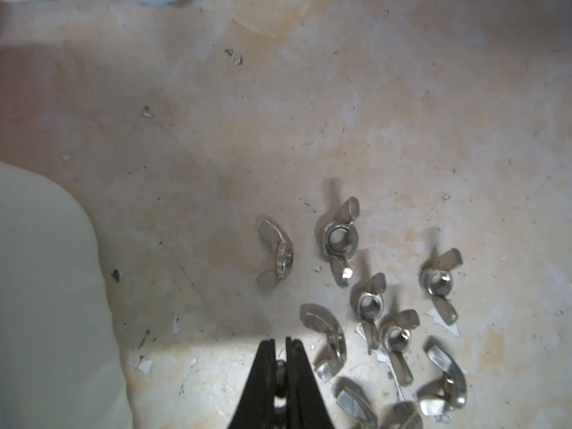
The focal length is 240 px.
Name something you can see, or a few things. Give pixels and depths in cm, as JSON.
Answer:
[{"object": "wing nut", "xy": [279, 367], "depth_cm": 7.7}]

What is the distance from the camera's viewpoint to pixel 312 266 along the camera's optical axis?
128 mm

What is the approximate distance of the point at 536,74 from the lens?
138 mm

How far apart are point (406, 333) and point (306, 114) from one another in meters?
0.12

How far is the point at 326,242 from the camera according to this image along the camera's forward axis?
0.12 metres

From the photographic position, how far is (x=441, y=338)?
0.432 ft

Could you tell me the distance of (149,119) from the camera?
0.413 ft

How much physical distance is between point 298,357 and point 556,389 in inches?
6.49

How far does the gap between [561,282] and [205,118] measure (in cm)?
21.7

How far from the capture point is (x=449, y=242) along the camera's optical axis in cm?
13.3

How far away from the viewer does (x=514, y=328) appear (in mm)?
134

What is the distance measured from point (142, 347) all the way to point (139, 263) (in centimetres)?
4.0

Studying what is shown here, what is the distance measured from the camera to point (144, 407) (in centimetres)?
12.2

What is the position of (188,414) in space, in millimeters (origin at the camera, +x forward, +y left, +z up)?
(123, 50, -96)

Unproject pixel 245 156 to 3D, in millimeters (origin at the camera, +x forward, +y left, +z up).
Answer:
(128, 22, 29)
